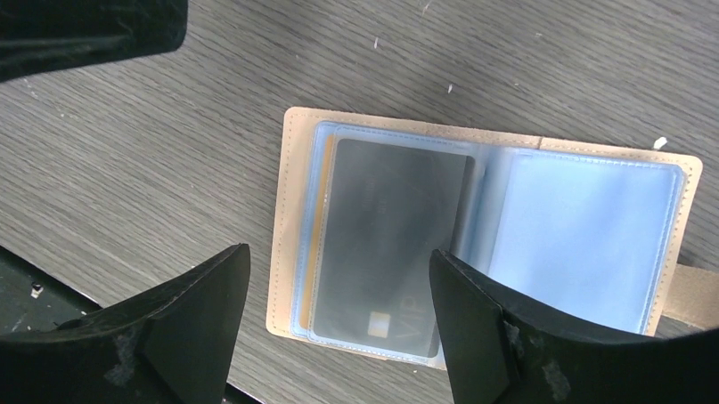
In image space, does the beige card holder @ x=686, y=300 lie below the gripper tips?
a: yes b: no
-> a
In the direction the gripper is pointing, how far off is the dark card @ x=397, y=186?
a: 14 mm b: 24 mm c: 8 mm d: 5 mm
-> b
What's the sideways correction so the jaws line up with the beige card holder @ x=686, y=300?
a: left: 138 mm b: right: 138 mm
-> b
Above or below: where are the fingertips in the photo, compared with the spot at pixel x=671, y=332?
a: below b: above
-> b
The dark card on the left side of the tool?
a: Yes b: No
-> b
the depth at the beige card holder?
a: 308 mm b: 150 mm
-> b
